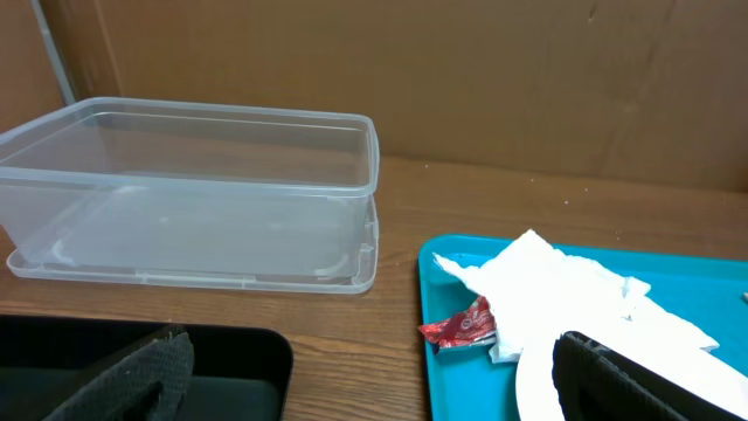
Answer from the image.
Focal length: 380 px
Suppose the teal tray near [699, 285] moved straight down the image without any sideways drift. Would it end up in the right half of the frame? Answer in JSON.
Answer:
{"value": "yes"}
Splitting the photo down the middle, which half would be safe to throw away if the part of the teal tray near [699, 285] is needed, right or left? Answer in JSON.
Answer:
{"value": "left"}
